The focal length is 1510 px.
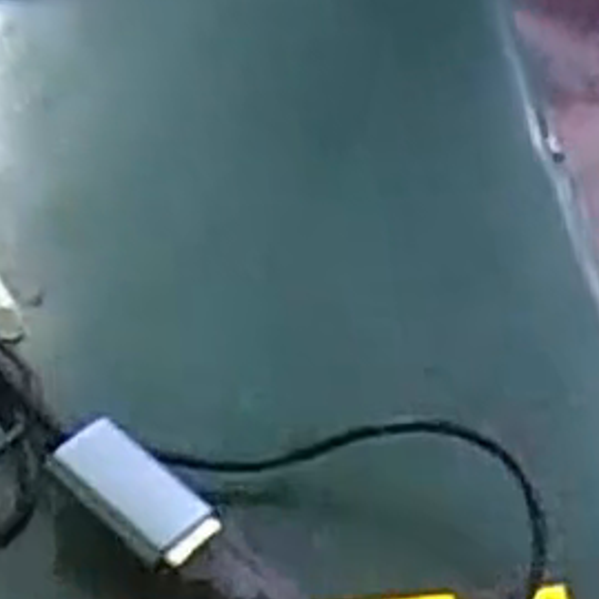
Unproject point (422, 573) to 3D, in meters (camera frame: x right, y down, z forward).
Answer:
(0.076, 0.169, 0.939)

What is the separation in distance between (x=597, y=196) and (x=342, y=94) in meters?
0.195

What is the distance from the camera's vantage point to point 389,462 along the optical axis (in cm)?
91.8

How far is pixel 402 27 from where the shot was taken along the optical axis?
820 millimetres

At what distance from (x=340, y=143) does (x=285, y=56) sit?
0.085 metres

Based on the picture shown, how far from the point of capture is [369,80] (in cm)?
85.0

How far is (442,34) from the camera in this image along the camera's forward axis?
0.821 meters

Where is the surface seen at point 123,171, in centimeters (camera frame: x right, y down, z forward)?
(-10.5, -7.6, 89.1)

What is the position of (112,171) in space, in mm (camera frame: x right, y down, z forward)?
(-111, -76, 888)

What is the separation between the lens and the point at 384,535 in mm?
928

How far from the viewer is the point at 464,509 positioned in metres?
0.943

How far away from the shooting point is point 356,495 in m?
0.918

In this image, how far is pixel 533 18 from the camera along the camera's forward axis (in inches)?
28.78

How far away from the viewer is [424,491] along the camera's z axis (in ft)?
3.056
